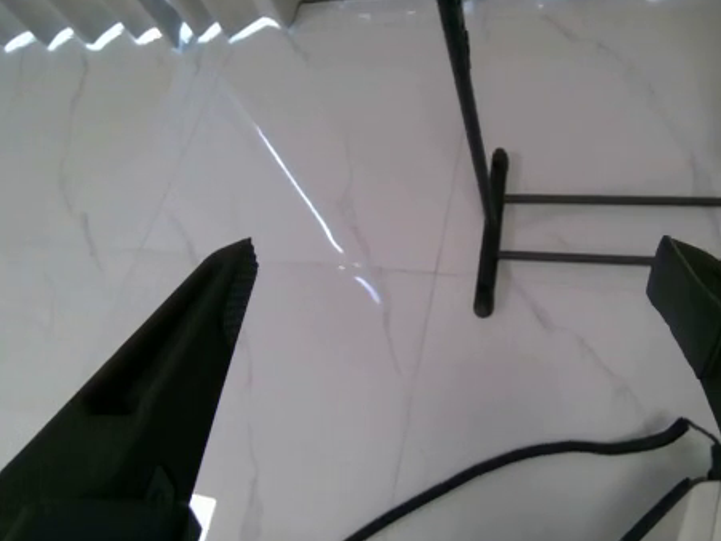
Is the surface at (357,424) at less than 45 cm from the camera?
no
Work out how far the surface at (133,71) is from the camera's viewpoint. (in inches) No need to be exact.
69
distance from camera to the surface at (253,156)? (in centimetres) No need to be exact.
144
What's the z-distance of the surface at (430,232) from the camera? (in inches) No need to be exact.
46
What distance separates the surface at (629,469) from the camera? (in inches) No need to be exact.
33
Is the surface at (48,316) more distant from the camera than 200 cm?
no
